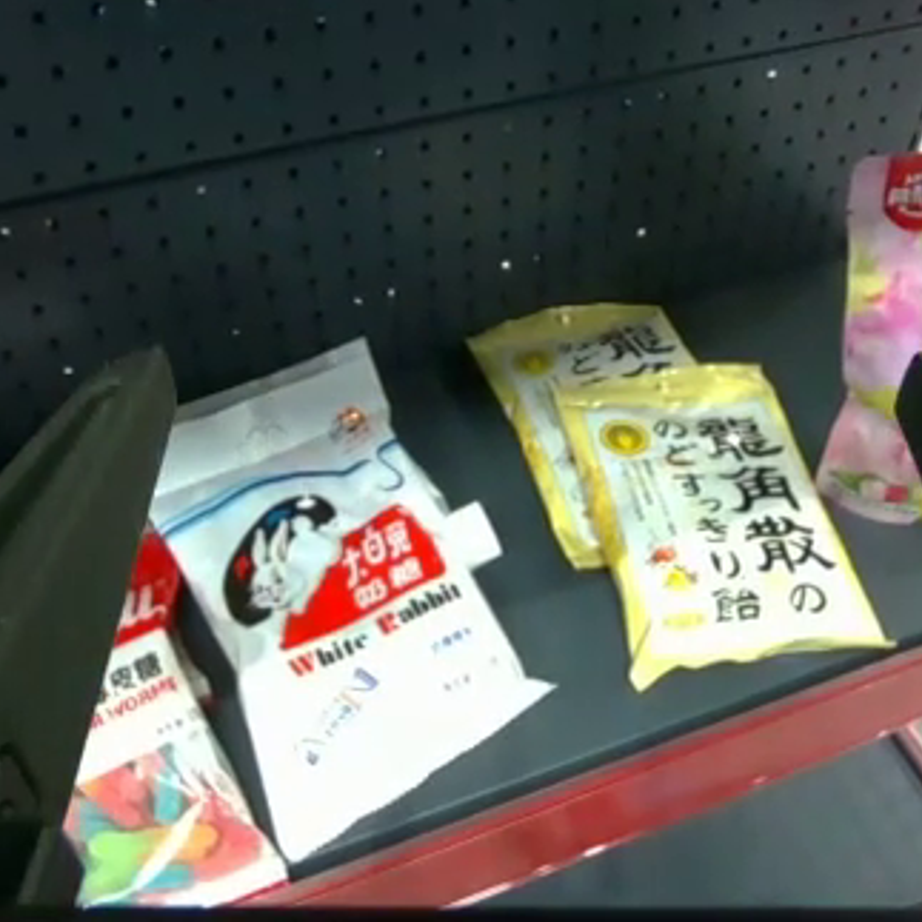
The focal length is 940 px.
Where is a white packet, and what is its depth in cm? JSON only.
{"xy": [298, 518], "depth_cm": 46.2}
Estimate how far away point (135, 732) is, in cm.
40.4
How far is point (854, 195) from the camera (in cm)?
43.1
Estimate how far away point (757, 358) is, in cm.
60.6
